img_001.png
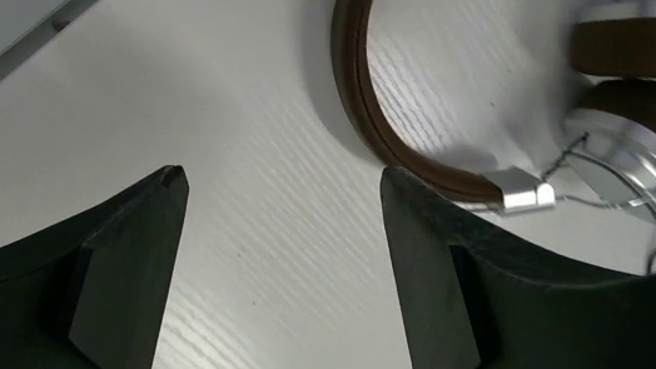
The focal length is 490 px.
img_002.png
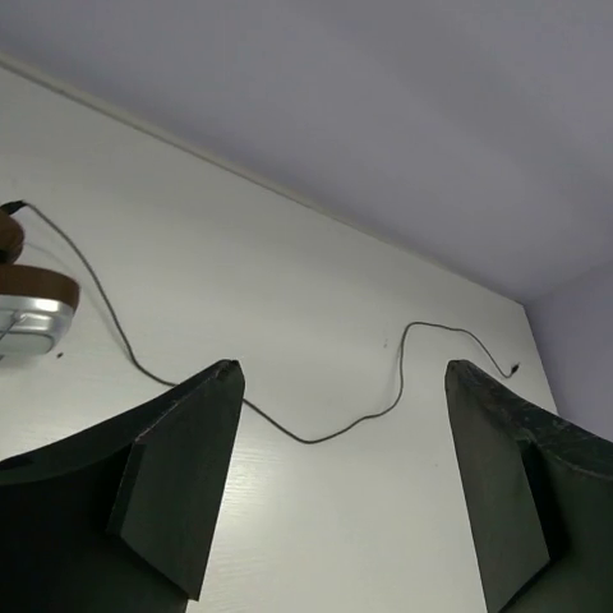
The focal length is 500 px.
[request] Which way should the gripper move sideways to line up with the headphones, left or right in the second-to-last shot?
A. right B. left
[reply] A.
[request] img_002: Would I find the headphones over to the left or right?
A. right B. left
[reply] B.
